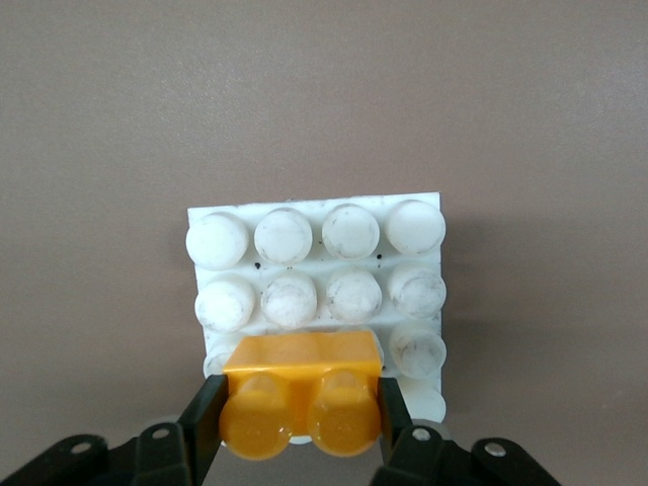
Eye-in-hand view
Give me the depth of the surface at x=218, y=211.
7.8 inches
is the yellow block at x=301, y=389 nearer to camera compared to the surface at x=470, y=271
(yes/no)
yes
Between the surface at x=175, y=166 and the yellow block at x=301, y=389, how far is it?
4.9 inches
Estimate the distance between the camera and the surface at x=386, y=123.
7.8 inches
